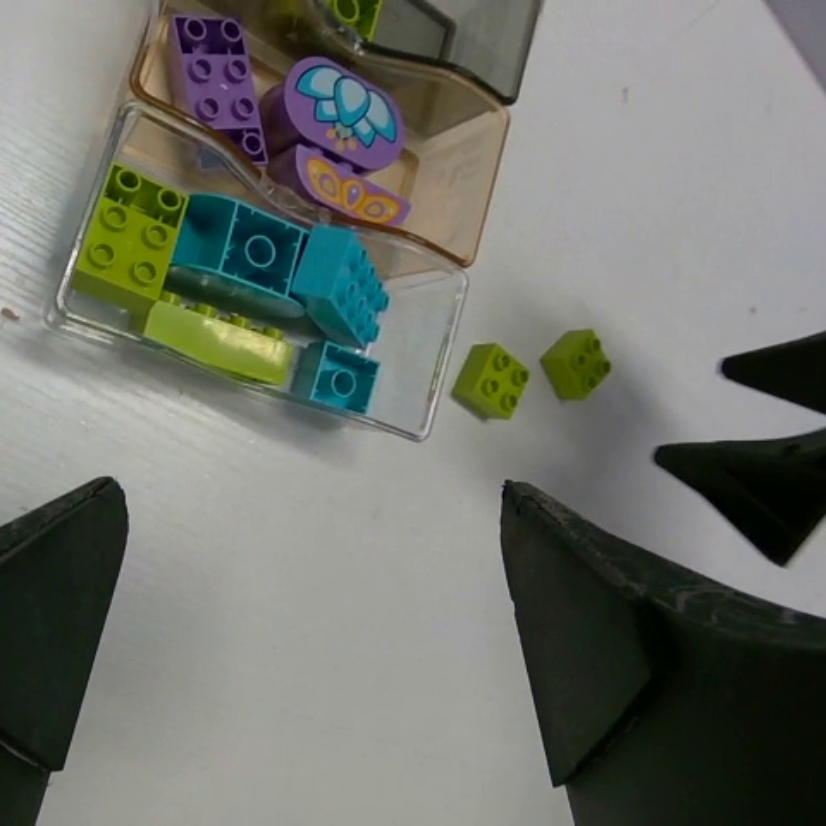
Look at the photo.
- What lateral offset do the fingertips have to make up to be aligned with the lime-green lego at (491, 382)?
- right by 90 mm
- The adjoining amber tray at (456, 124): nearer than 400 mm to the end effector's fingertips?
- yes
